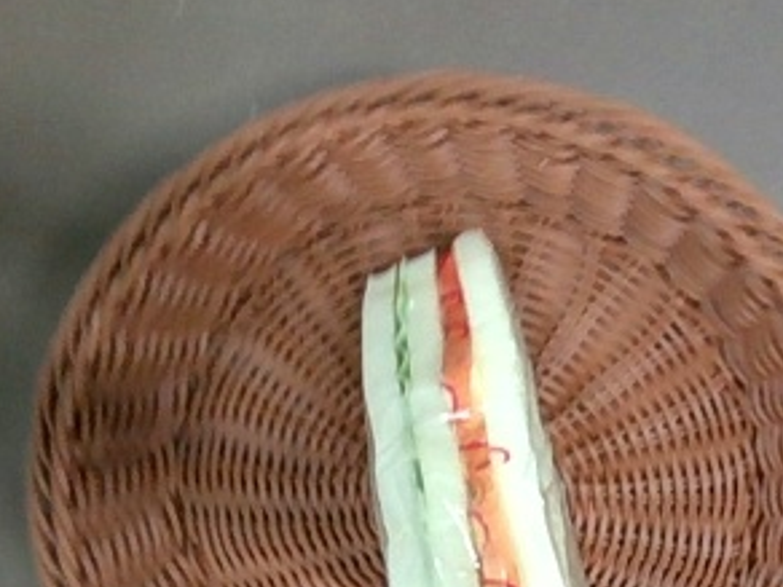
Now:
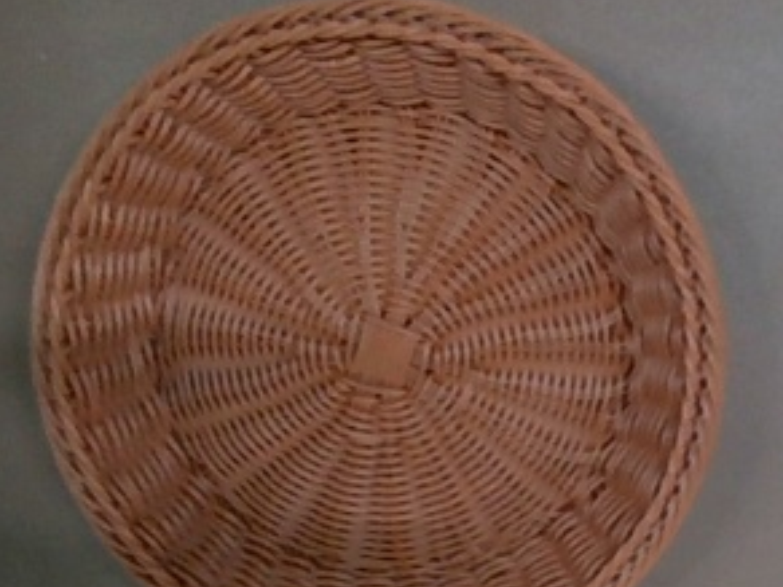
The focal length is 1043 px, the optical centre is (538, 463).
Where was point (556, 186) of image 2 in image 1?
[732, 383]
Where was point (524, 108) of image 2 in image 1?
[745, 298]
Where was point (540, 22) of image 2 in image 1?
[779, 194]
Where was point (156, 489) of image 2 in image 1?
[136, 564]
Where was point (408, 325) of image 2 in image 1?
hidden
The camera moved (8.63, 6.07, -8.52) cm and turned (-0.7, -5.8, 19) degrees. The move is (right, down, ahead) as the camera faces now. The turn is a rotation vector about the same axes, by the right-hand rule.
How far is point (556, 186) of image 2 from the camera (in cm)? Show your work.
Same point in image 1: (732, 383)
Lens distortion: small
Corrected for the turn = (732, 383) rotated by (0.7, 5.8, -19) degrees = (802, 291)
Parallax in x = 802 - 556 = 246 px
Pixels from centre = 802 - 538 = 264 px
Depth = (focal length · move right - pixels from centre · move ahead) / parallax = (1043 · 8.63 - 264 · (-8.52)) / 246 = (9001.09 - (-2249.28)) / 246 = 11250.37 / 246 = 45.7 cm
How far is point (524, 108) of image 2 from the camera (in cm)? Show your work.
Same point in image 1: (745, 298)
Lens distortion: small
Corrected for the turn = (745, 298) rotated by (0.7, 5.8, -19) degrees = (786, 204)
Parallax in x = 786 - 524 = 262 px
Pixels from centre = 786 - 538 = 248 px
Depth = (focal length · move right - pixels from centre · move ahead) / parallax = (1043 · 8.63 - 248 · (-8.52)) / 262 = (9001.09 - (-2112.96)) / 262 = 11114.05 / 262 = 42.4 cm
